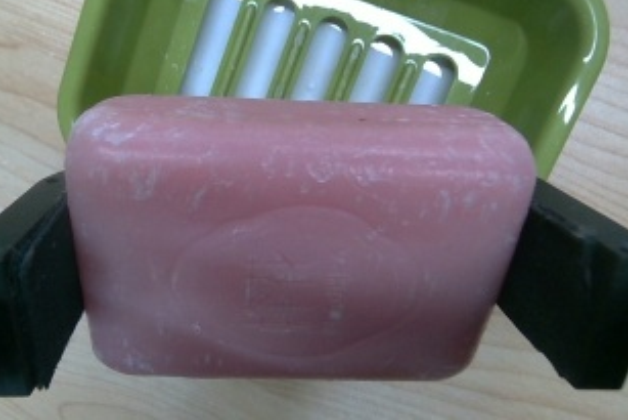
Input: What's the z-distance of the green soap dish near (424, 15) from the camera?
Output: Roughly 12.5cm.
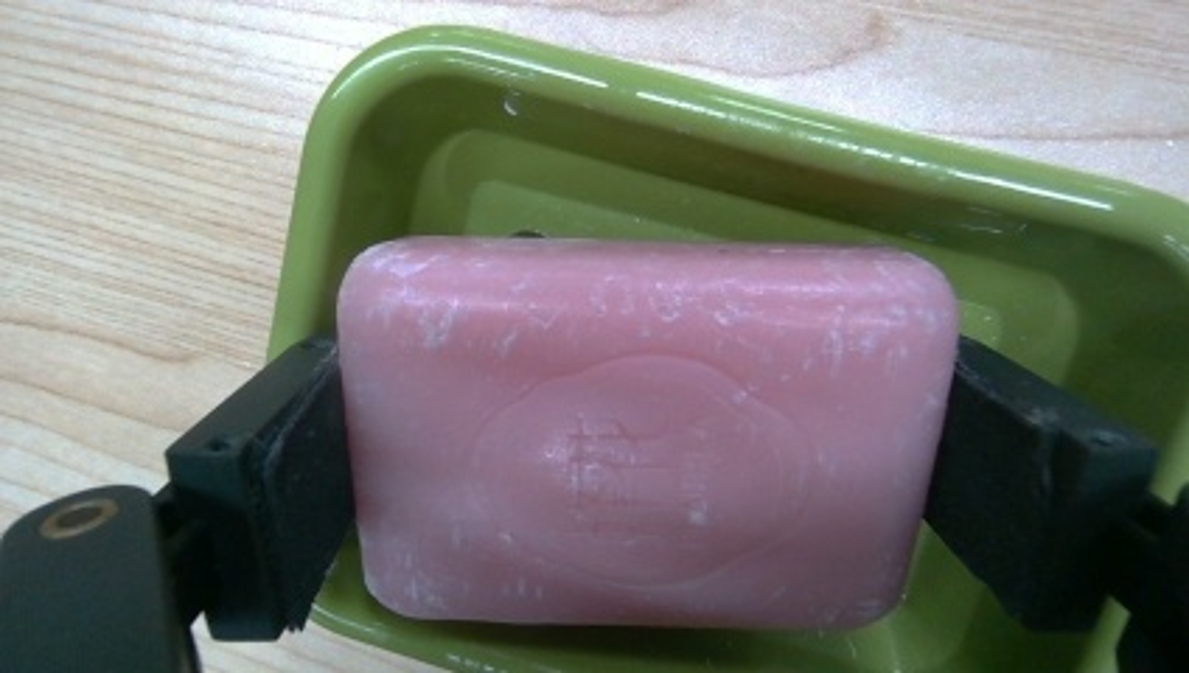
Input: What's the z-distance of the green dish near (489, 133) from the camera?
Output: Roughly 10.6cm.
